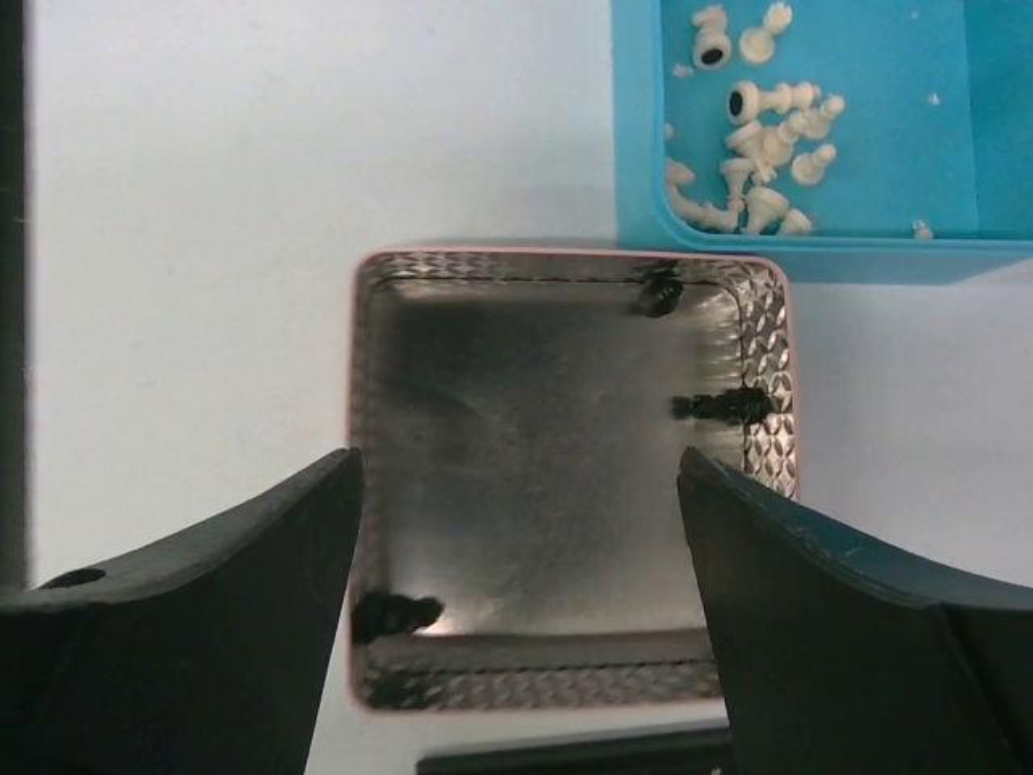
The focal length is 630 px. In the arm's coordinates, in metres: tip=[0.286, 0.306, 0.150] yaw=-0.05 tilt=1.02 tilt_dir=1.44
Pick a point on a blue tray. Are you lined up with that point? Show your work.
Blue tray: pixel (945, 160)
Spot straight below the gripper: (486, 466)
Error right in the picture ≈ 0.226 m
Error up in the picture ≈ 0.146 m
Picture right, in the arm's axes = (cos(yaw), sin(yaw)) = (cos(-0.05), sin(-0.05)) = (0.999, -0.050)
Picture up, in the arm's axes = (-sin(yaw), cos(yaw)) = (0.050, 0.999)
Move = error right × picture right + error up × picture up = 0.226 × (0.999, -0.050) + 0.146 × (0.050, 0.999) = (0.233, 0.135) m
New position = tip + move = (0.286, 0.306) + (0.233, 0.135) = (0.519, 0.441) m
Length of the move = √(0.233² + 0.135²) = 0.269 m
Lined up (within 0.02 m)? 0.269 ≥ 0.02, so no
